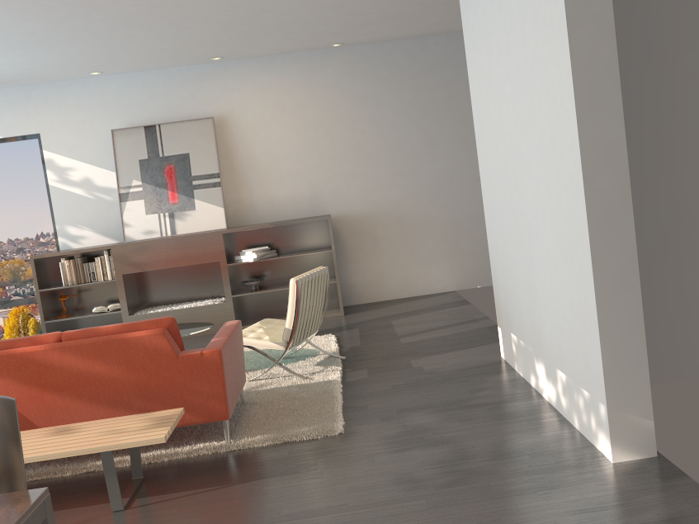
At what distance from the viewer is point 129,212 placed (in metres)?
8.64

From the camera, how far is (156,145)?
8.70m

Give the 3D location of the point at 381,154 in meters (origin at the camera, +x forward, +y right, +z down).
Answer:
(8.96, 0.40, -1.32)

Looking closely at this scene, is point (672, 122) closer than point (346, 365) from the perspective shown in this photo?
Yes

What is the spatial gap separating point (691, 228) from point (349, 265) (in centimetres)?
513

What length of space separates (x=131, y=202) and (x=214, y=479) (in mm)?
5338

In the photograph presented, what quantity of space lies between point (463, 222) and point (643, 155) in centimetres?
473

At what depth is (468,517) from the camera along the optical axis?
313 centimetres

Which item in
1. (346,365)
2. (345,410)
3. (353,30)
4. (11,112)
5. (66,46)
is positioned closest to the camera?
(345,410)

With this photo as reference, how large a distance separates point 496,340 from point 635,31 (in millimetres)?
2859

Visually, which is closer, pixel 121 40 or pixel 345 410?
pixel 345 410

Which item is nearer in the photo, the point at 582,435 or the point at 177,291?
the point at 582,435

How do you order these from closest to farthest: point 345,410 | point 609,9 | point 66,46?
point 609,9 → point 345,410 → point 66,46

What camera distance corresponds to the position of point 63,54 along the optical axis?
7386 mm

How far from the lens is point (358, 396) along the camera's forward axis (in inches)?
203

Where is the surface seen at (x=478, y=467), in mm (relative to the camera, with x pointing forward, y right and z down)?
(3637, 641, 1022)

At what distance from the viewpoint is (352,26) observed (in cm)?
778

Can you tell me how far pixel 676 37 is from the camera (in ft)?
14.1

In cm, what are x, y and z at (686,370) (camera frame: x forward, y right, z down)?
(450, 210, 67)

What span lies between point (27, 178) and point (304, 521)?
706cm

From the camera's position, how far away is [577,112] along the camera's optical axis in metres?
3.29

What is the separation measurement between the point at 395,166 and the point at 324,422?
4.97 m

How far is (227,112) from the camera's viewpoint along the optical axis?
29.1 feet
